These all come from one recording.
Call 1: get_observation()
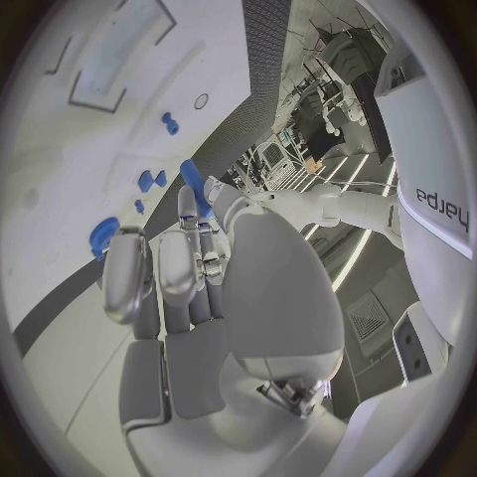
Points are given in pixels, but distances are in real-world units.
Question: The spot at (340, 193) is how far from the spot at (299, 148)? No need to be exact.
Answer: 315 cm.

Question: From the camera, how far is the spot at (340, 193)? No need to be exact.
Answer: 34 cm.

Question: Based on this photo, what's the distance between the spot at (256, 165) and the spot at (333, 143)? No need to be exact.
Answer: 294 cm.

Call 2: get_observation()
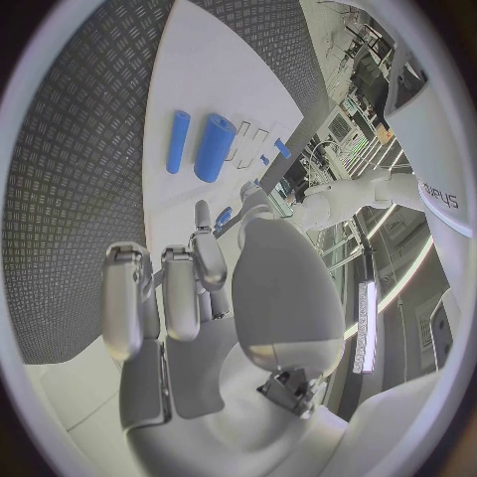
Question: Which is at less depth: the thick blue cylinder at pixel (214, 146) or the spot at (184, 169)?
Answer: The thick blue cylinder at pixel (214, 146).

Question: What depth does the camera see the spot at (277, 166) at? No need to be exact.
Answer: 47 cm.

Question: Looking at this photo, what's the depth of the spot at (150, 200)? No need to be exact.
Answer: 15 cm.

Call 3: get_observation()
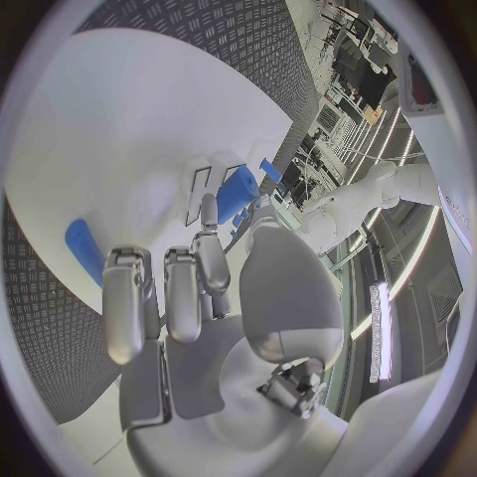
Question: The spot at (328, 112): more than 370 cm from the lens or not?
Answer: No.

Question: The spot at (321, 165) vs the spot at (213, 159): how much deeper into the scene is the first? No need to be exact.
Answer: 52 cm.

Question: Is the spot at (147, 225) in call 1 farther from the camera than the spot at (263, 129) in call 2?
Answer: Yes.

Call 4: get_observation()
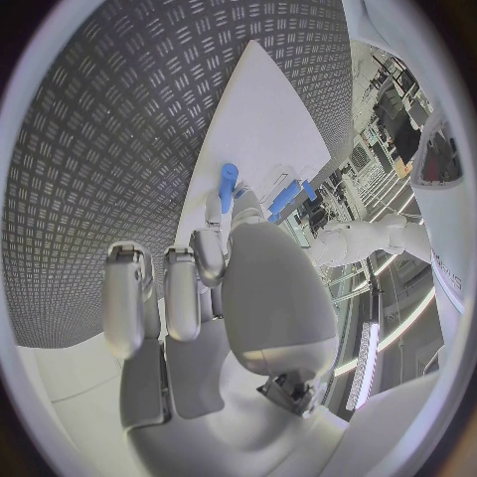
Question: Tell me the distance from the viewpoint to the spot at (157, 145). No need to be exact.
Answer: 6 cm.

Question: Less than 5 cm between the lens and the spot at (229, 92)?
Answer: No.

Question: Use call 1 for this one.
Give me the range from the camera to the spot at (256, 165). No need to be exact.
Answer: 72 cm.

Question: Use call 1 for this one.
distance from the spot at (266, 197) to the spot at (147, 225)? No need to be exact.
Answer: 33 cm.

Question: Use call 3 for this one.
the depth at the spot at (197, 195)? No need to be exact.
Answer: 12 cm.

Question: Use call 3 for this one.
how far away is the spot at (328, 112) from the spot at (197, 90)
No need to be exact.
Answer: 287 cm.

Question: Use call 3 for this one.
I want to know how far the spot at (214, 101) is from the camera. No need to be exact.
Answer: 8 cm.

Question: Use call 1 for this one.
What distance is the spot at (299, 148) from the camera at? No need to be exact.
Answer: 274 cm.

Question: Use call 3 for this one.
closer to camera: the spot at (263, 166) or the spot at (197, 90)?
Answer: The spot at (197, 90).

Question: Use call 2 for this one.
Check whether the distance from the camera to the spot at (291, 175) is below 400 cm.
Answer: Yes.

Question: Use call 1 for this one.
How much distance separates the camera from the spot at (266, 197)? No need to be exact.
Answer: 31 cm.

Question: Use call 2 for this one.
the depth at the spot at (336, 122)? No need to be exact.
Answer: 169 cm.

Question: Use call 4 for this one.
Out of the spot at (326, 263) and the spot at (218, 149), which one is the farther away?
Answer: The spot at (326, 263).

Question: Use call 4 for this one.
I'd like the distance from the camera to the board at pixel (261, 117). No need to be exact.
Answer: 9 cm.

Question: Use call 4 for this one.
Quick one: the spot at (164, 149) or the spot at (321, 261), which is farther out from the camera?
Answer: The spot at (321, 261).

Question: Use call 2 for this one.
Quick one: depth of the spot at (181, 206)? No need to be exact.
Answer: 21 cm.

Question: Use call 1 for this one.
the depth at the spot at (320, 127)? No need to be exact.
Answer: 217 cm.

